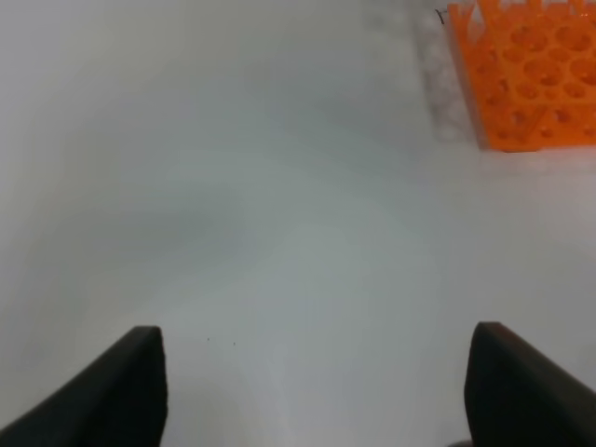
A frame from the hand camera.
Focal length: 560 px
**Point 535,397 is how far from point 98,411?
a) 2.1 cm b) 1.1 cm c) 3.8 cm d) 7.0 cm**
d) 7.0 cm

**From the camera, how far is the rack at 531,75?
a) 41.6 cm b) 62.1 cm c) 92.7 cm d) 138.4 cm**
a) 41.6 cm

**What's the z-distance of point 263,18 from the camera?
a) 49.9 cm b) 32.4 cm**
a) 49.9 cm

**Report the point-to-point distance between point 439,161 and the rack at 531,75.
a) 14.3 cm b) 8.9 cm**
b) 8.9 cm

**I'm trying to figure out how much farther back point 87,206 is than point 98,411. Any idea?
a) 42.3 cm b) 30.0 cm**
b) 30.0 cm

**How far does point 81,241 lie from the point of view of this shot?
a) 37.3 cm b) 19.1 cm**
a) 37.3 cm

